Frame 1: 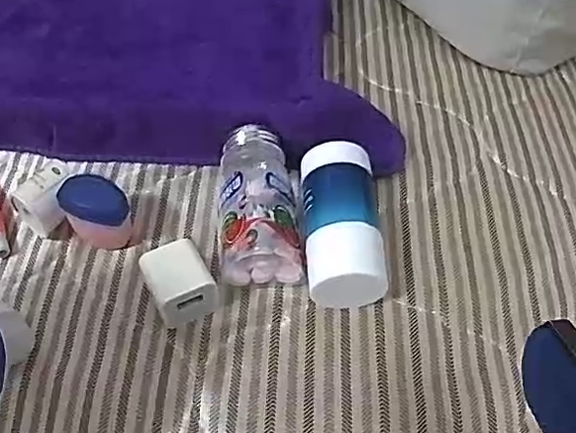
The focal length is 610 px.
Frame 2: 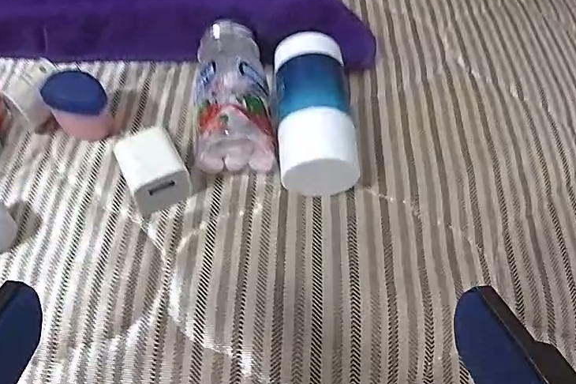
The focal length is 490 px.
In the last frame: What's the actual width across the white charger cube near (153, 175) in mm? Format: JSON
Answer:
{"estimate_mm": 27}
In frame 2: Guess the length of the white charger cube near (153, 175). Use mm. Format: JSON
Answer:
{"estimate_mm": 38}
